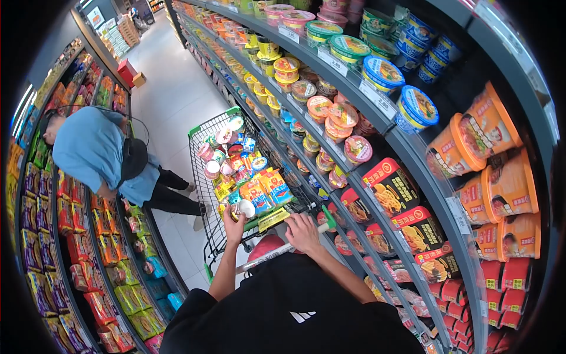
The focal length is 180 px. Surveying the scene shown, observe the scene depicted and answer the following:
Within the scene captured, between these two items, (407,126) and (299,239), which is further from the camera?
(299,239)

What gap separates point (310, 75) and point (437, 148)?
577 millimetres

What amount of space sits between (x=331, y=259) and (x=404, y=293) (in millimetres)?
622

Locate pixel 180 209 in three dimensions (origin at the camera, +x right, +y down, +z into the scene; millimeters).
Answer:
(-990, 228, 1508)

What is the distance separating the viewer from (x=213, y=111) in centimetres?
187.7

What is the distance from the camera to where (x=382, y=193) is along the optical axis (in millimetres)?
532

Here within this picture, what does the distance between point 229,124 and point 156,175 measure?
0.531 metres

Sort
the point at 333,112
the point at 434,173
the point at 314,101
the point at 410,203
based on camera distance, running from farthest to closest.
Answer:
the point at 314,101, the point at 333,112, the point at 410,203, the point at 434,173

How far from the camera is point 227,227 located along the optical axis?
629mm

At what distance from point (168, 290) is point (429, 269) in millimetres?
1871

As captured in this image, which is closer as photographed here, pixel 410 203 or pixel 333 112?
pixel 410 203

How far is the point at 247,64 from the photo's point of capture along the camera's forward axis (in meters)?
0.752

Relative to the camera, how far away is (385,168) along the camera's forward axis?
0.482 m

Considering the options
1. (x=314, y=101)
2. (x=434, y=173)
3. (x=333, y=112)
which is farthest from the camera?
(x=314, y=101)

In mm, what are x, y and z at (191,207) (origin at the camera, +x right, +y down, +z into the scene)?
(-862, 198, 1503)

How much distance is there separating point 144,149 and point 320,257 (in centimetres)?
95.1

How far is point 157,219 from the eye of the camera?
1.472 meters

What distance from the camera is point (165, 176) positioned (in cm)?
150.6

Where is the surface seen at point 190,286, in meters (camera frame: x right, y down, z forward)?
(-0.883, 0.933, 1.332)

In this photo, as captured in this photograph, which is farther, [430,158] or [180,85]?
[180,85]

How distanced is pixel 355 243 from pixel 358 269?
1.416 feet

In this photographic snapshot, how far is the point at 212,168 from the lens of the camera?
3.168ft

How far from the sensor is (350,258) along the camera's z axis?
1.278 m
